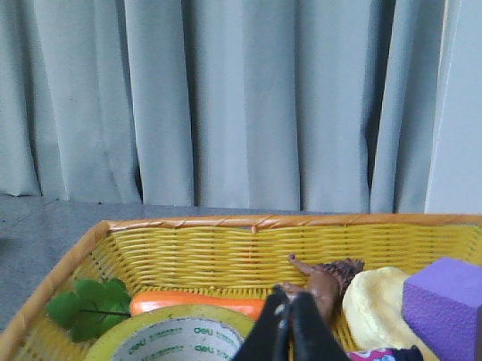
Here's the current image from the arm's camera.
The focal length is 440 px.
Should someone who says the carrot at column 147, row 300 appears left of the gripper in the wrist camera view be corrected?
No.
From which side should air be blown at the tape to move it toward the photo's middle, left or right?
Left.
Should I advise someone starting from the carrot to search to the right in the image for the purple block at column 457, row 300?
Yes.
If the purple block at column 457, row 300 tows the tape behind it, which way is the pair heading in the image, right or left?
Right.
